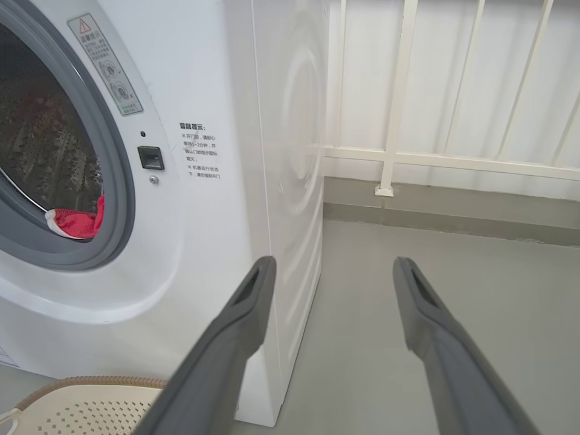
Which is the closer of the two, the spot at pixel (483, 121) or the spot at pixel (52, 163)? The spot at pixel (52, 163).
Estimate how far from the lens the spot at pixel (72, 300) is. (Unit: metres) 0.466 m.
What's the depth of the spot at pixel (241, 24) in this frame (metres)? 0.242 m.
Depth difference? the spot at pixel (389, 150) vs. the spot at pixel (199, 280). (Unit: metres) 0.838 m.
